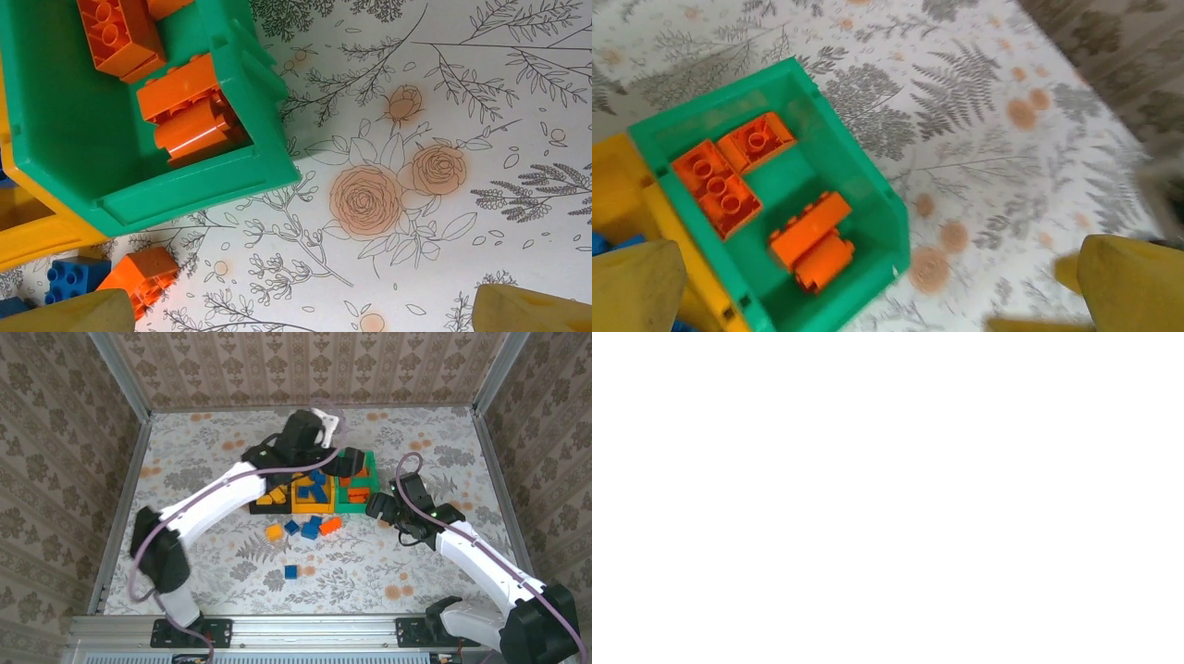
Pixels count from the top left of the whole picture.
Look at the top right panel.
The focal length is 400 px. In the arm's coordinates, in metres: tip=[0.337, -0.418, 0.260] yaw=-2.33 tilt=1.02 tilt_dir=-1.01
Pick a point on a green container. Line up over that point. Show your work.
Green container: at (711, 105)
Where the gripper would land: (764, 310)
Gap right in the picture ≈ -0.056 m
Gap up in the picture ≈ 0.117 m
Picture right, in the arm's axes = (cos(yaw), sin(yaw)) = (cos(-2.33), sin(-2.33)) = (-0.688, -0.725)
Picture up, in the arm's axes = (-sin(yaw), cos(yaw)) = (0.725, -0.688)
Move = gap right · picture right + gap up · picture up = -0.056 · (-0.688, -0.725) + 0.117 · (0.725, -0.688) = (0.123, -0.040) m
Target = tip + move = (0.337, -0.418) + (0.123, -0.040) = (0.460, -0.458) m
Distance to move = √(0.123² + (-0.040)²) = 0.129 m
Lined up before moving (within 0.02 m)? 0.129 ≥ 0.02, so no
